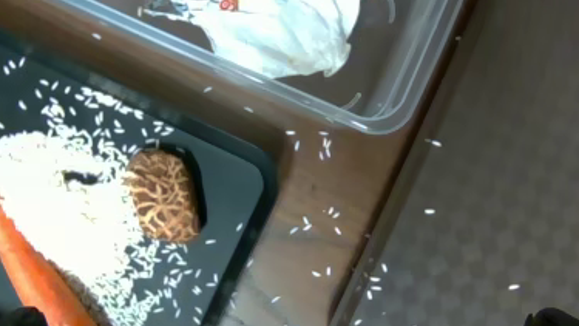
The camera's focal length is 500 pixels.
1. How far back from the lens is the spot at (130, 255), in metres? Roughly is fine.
Roughly 0.33 m.
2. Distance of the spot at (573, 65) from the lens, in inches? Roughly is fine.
Roughly 14 in.
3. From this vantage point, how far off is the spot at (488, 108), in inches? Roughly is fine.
Roughly 14 in.
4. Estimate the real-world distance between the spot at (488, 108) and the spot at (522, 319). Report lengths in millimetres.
Roughly 145 mm.
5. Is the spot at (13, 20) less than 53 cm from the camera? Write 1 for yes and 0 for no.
1
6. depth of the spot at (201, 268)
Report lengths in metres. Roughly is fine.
Roughly 0.34 m.
